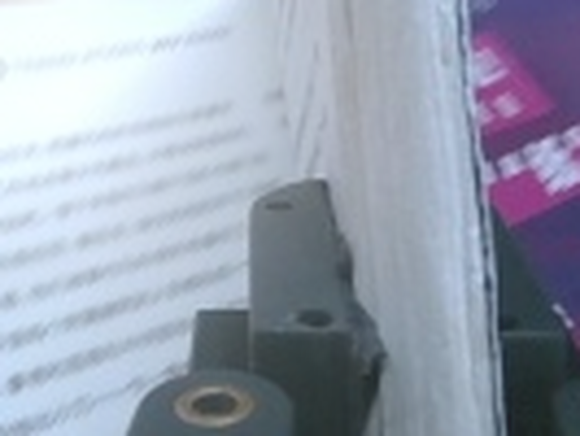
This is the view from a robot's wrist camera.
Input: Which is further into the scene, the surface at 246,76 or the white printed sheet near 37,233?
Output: the surface at 246,76
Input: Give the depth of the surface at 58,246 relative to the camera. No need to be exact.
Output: approximately 153 millimeters
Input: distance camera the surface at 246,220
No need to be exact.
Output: approximately 165 millimeters
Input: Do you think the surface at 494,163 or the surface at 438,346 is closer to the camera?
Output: the surface at 438,346
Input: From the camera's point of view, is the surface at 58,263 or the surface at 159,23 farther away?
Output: the surface at 159,23
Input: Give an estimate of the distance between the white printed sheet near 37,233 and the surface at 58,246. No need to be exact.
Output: approximately 4 millimeters
